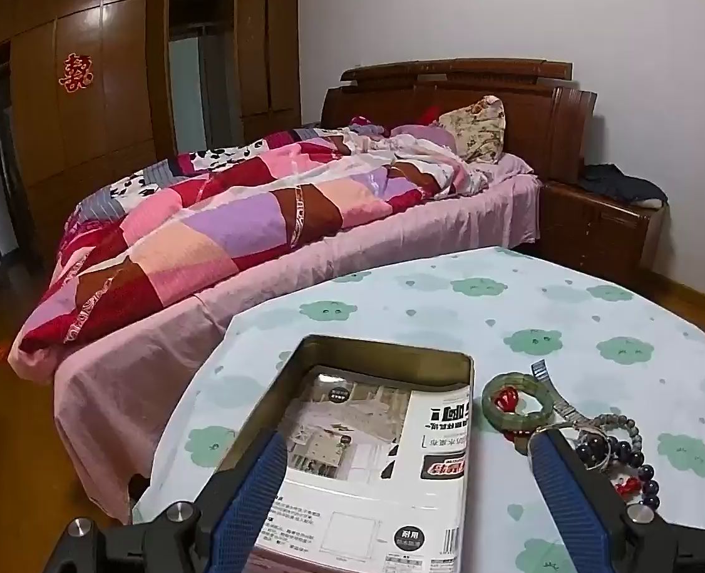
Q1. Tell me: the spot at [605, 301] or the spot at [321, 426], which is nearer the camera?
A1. The spot at [321, 426]

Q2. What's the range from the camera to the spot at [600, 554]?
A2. 5.1 cm

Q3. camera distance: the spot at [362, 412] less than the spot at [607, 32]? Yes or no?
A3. Yes

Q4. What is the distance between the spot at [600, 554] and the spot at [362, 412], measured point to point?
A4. 26.3 cm

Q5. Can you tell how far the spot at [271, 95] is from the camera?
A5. 317.0 cm

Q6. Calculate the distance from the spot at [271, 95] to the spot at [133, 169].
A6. 136.3 cm

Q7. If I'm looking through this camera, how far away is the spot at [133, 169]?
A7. 266.7 cm

